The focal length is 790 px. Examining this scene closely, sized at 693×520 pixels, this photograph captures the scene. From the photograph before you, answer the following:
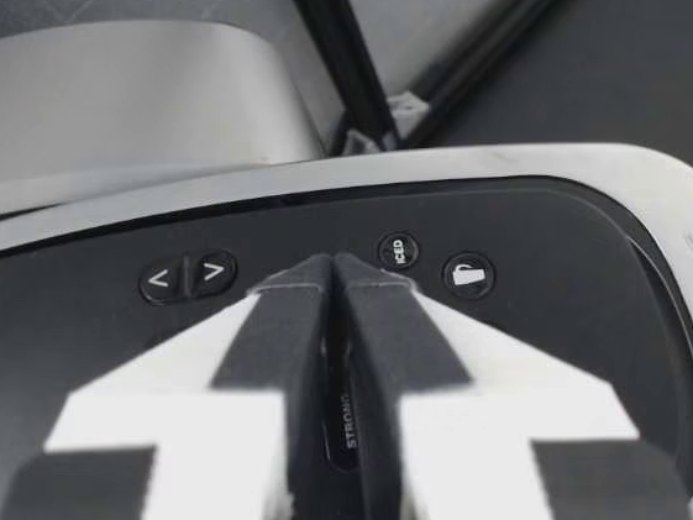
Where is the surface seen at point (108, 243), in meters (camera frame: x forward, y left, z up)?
(0.154, 0.047, 0.003)

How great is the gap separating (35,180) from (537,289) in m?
0.112

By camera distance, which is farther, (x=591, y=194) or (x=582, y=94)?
(x=582, y=94)

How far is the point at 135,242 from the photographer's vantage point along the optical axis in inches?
6.06

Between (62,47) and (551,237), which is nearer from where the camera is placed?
(551,237)

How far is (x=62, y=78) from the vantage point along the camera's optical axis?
0.190m

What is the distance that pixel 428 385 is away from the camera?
0.071 m

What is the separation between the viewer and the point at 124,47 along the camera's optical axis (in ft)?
0.640

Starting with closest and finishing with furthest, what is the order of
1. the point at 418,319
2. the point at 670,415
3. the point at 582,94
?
the point at 418,319, the point at 670,415, the point at 582,94

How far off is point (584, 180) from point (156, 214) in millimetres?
86

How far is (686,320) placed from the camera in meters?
0.151

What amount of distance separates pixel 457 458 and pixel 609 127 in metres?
0.416

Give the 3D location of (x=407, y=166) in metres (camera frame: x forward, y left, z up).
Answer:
(0.155, -0.012, 0.018)

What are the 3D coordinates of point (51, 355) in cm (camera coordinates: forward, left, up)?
(15.0, 5.6, -1.8)

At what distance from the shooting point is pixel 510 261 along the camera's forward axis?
15.2 centimetres

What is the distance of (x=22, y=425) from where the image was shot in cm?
14.7

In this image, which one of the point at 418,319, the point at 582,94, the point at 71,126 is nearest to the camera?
the point at 418,319

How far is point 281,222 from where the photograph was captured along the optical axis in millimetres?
152

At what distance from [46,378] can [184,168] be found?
0.056 meters

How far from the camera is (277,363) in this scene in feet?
0.255

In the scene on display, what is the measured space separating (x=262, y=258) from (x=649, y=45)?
14.78 inches

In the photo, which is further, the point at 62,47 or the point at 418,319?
the point at 62,47
